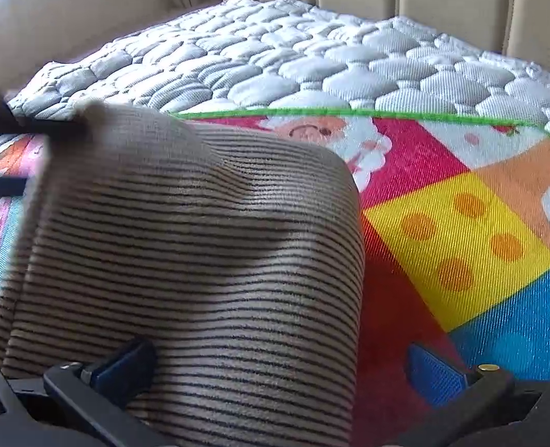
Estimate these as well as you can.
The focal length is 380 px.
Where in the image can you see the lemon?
I can't find the lemon in this picture.

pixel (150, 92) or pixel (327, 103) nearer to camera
pixel (327, 103)

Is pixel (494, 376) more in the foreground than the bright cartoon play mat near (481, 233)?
yes

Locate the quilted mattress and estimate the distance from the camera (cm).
(326, 57), 46cm

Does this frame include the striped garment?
yes

